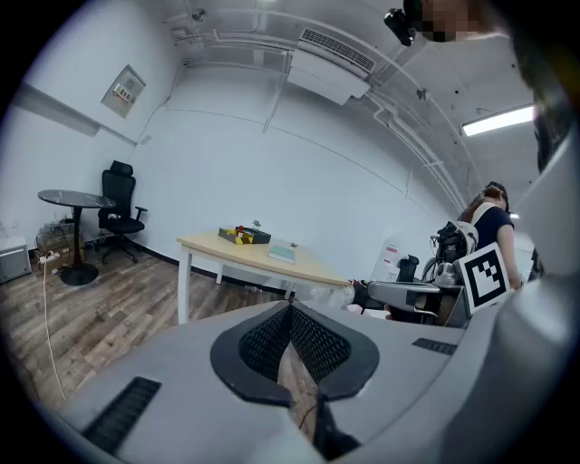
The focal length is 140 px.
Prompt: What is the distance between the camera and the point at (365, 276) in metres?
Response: 2.096 meters from the camera.

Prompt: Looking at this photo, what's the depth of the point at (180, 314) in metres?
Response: It's roughly 0.661 meters from the lens.

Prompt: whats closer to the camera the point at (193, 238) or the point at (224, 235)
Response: The point at (193, 238) is in front.

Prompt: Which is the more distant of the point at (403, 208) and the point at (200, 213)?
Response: The more distant is the point at (403, 208).

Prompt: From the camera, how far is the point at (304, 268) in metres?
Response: Maybe 0.809 meters.

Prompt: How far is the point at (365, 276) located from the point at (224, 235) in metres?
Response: I'd say 2.231 meters.

